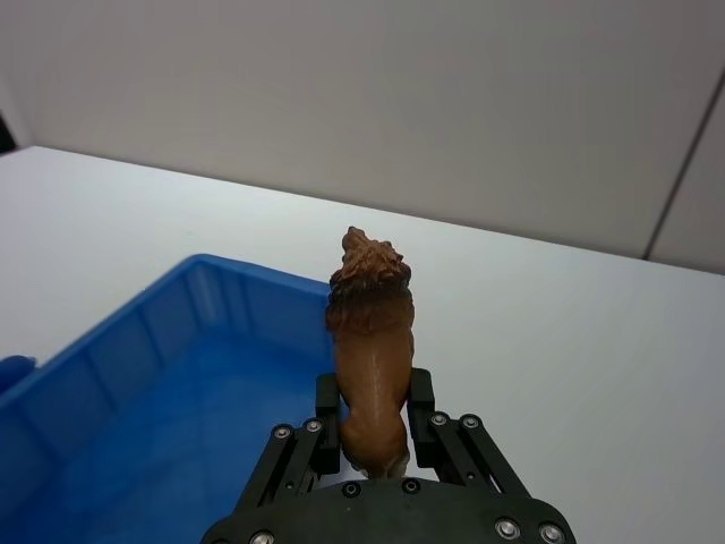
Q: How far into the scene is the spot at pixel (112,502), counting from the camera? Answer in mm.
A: Approx. 277 mm.
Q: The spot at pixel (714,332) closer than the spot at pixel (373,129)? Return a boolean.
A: True
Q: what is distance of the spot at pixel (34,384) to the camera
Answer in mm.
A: Approx. 266 mm.
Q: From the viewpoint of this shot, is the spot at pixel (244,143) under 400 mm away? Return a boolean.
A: False
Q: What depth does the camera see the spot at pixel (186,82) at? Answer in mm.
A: Approx. 599 mm.
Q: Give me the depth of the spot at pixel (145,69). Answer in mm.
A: Approx. 613 mm.
